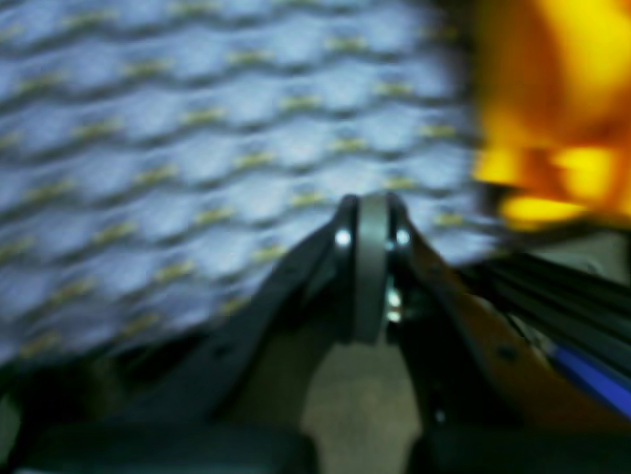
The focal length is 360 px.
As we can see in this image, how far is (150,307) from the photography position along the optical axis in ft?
0.53

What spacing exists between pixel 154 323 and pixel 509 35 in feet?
0.61

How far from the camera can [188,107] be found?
0.15 m

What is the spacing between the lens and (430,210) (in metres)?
0.15

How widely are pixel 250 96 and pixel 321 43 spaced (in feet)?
0.12

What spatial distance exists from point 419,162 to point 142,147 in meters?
0.12

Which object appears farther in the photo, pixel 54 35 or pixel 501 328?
pixel 54 35

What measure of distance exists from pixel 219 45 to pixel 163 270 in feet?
0.31

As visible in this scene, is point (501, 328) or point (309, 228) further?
point (309, 228)

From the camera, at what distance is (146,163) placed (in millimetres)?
157

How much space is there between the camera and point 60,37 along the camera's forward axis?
0.498ft

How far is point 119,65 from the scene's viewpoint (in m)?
0.15

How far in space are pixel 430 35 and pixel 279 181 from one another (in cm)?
8.9

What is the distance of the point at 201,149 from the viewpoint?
15.6 cm

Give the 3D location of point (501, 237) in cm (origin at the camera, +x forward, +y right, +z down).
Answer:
(15.5, 8.6, 0.0)

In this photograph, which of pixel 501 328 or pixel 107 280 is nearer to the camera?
pixel 501 328

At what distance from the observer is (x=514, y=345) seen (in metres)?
0.06

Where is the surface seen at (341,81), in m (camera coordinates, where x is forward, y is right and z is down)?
(0.150, 0.011, -0.065)

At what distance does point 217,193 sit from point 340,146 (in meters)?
0.06

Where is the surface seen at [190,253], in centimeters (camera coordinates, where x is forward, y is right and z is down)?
(16.0, -5.2, 0.7)

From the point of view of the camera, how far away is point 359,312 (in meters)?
0.10
